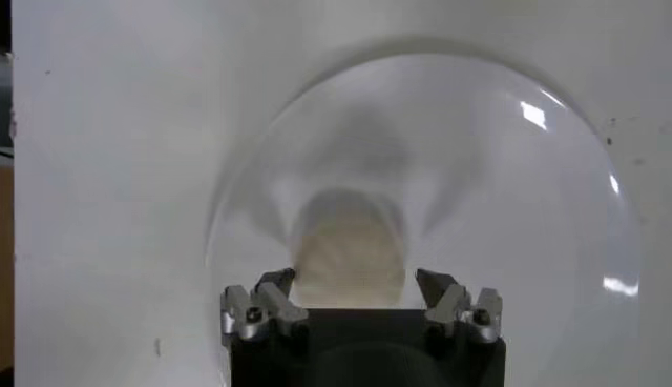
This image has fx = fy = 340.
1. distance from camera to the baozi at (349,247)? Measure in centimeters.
25.6 cm
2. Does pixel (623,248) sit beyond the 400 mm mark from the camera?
no
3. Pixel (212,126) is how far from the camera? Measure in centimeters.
24.6 cm
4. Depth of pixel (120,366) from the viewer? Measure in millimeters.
248 mm
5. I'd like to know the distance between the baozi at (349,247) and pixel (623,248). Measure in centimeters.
22.4 cm
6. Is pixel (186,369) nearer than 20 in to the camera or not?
yes
